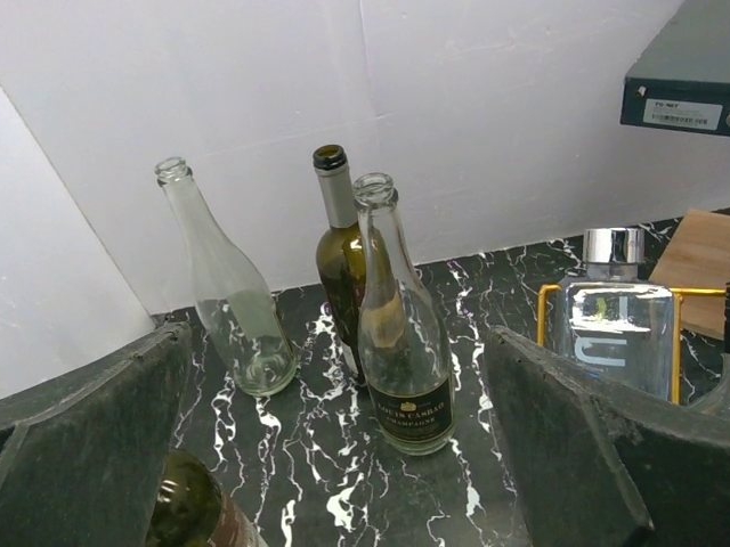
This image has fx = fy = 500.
> How much do the fingers need to go left or right to get in line with the silver cap near [613, 244], in centimeters? Roughly is fine. Tell me briefly.
Probably 17 cm right.
> Are my fingertips within 70 cm of the dark wine bottle near [340, 256]? (yes/no)
yes
> Along the gripper's axis, how far is the silver cap near [613, 244] ahead of the jaws, in centimeters? Roughly is fine. Tell me briefly.
12 cm along the approach axis.
